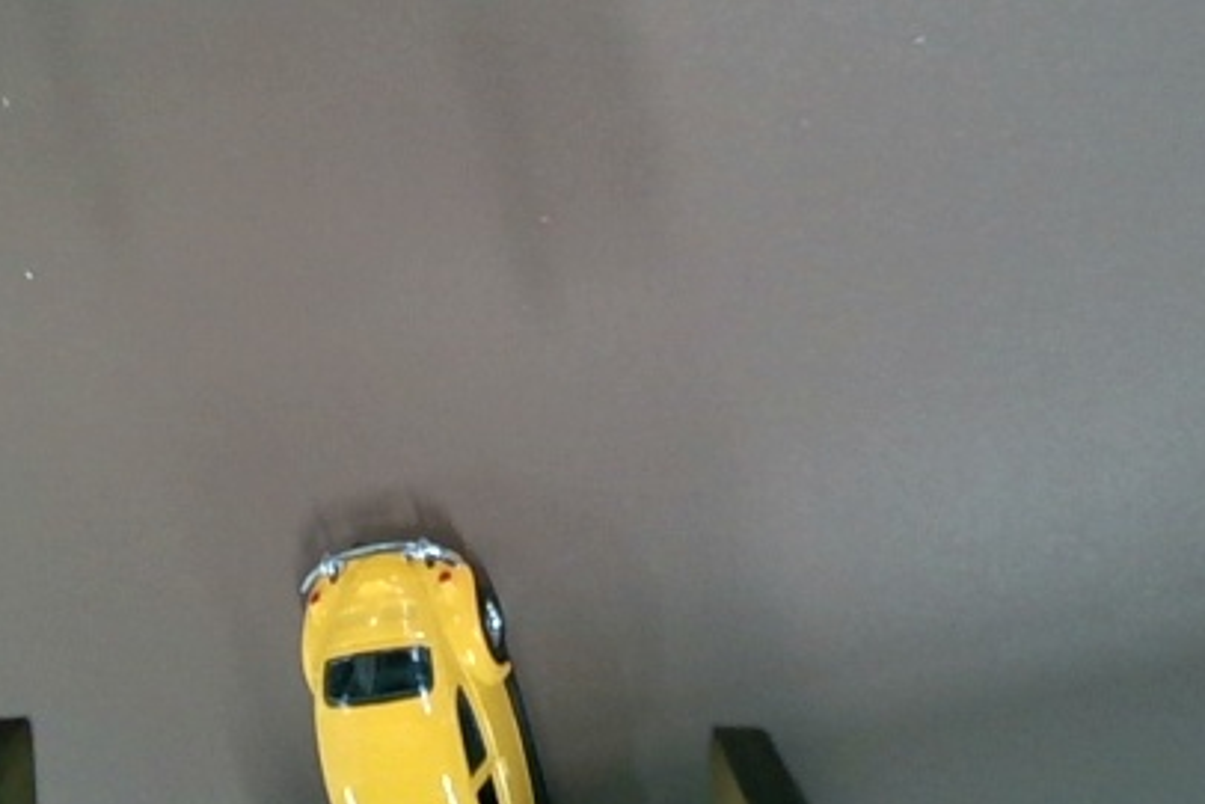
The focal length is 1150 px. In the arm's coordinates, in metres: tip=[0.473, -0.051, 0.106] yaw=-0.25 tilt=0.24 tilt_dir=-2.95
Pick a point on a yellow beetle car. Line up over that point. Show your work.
Yellow beetle car: pixel (428, 758)
Where the gripper would land: (509, 487)
Offset right in the image: about -0.014 m
Offset up in the image: about -0.052 m
Image right, in the arm's axes = (cos(yaw), sin(yaw)) = (cos(-0.25), sin(-0.25)) = (0.969, -0.247)
Image up, in the arm's axes = (-sin(yaw), cos(yaw)) = (0.247, 0.969)
Move = offset right * image right + offset up * image up = -0.014 * (0.969, -0.247) + (-0.052) * (0.247, 0.969) = (-0.026, -0.047) m
New position = tip + move = (0.473, -0.051) + (-0.026, -0.047) = (0.447, -0.098) m
Length of the move = sqrt((-0.026)^2 + (-0.047)^2) = 0.054 m
Already lined up (within 0.02 m)? 0.054 >= 0.02, so no
